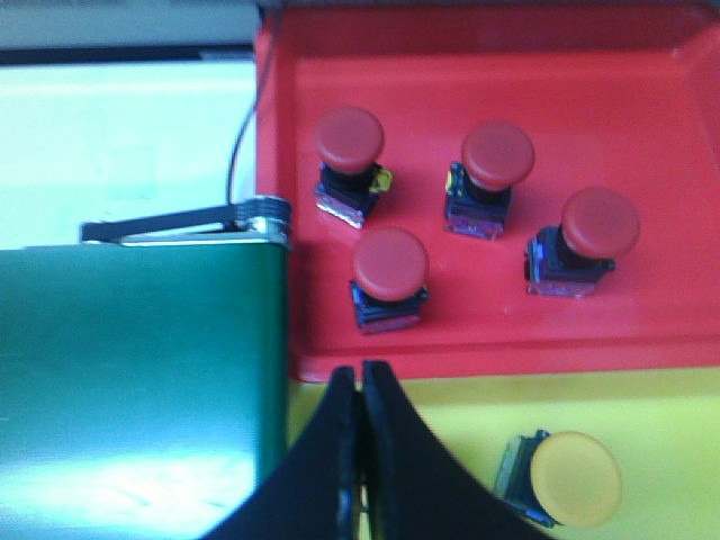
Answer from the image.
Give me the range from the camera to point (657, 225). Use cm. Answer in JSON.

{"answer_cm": 36.1}

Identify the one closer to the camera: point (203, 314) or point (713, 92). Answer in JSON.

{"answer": "point (203, 314)"}

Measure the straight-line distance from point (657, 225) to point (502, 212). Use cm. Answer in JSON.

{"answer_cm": 11.7}

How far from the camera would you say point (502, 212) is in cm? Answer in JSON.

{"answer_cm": 32.1}

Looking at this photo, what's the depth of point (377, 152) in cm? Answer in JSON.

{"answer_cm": 29.0}

